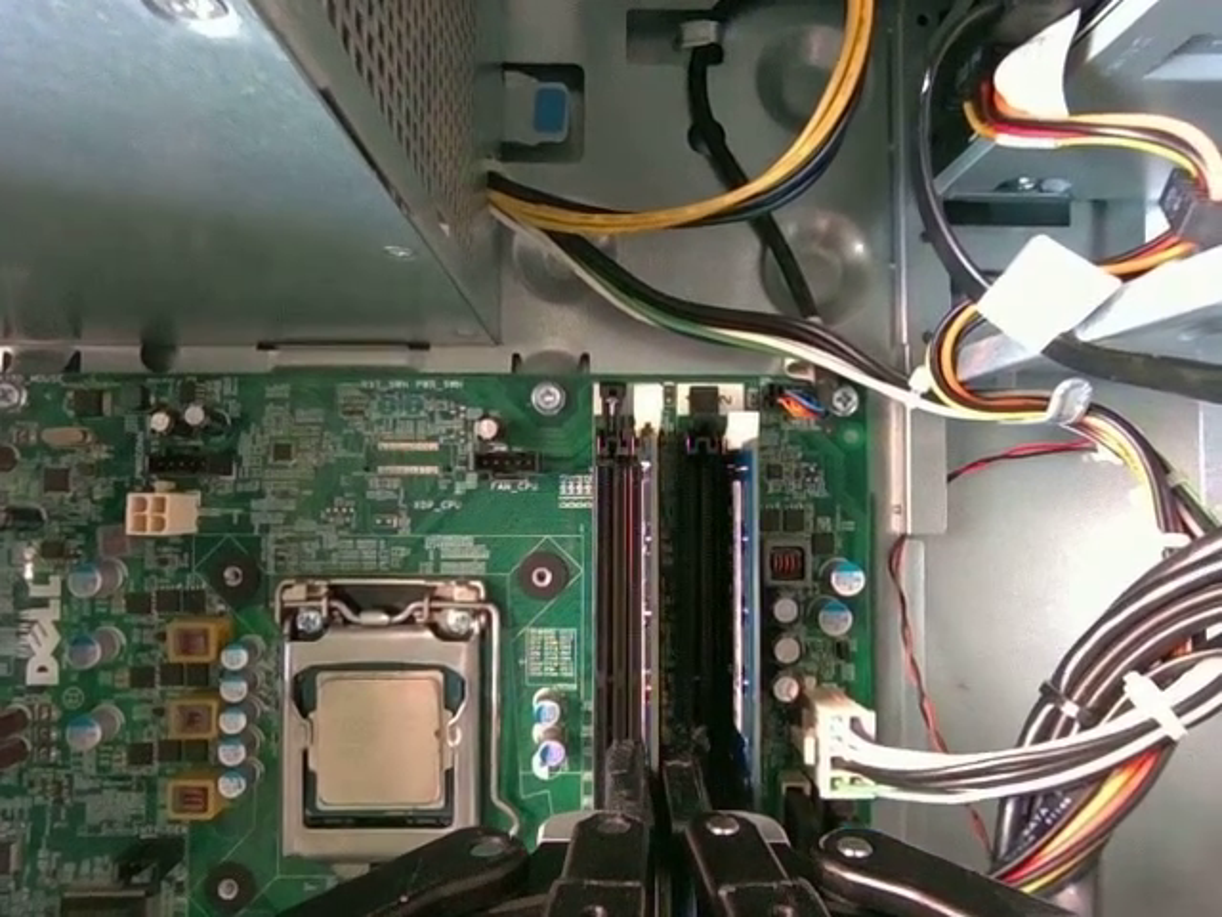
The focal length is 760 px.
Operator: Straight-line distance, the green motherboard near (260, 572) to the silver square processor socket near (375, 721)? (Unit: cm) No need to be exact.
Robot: It's about 5 cm.
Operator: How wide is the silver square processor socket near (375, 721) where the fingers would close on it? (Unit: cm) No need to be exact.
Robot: I'd put it at 3 cm.
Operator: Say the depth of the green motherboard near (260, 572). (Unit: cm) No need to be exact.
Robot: I'd say 18 cm.
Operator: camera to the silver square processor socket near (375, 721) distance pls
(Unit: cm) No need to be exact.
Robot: The depth is 18 cm.
